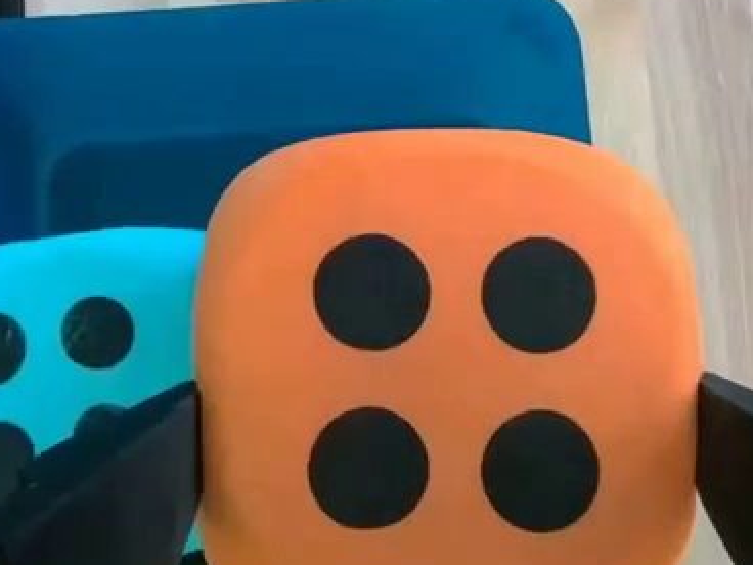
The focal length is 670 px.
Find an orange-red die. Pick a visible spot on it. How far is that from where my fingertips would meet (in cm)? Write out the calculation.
Where the fingertips would meet: at (461, 415), depth ≈ 10.9 cm
Orange-red die: at (447, 387), depth ≈ 9.6 cm
Ahead = object depth - fingertip depth = 9.6 - 10.9 = -1.3 cm
Right of the fingertips ≈ -0.3 cm
Down from the fingertips ≈ -0.6 cm
Total distance = √(ahead² + right² + down²) = √((-1.3)² + (-0.3)² + (-0.6)²) = 1.5 cm
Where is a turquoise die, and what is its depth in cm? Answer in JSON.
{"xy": [21, 357], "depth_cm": 15.1}
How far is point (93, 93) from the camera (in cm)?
21.4
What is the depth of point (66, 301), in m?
0.15
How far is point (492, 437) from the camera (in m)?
0.10
